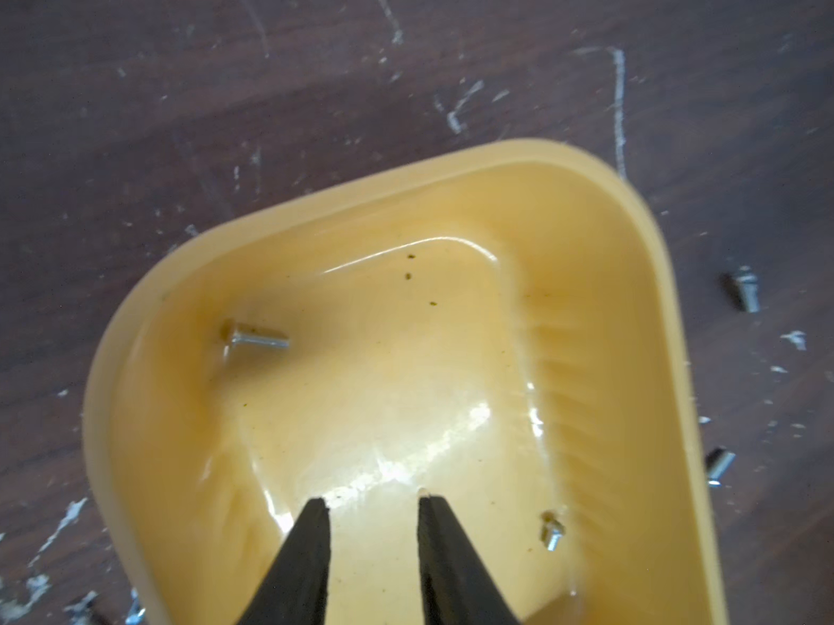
Input: Based on this wrist cam shot, is the screw at (721,458) left of where the TCP is now?
Output: No
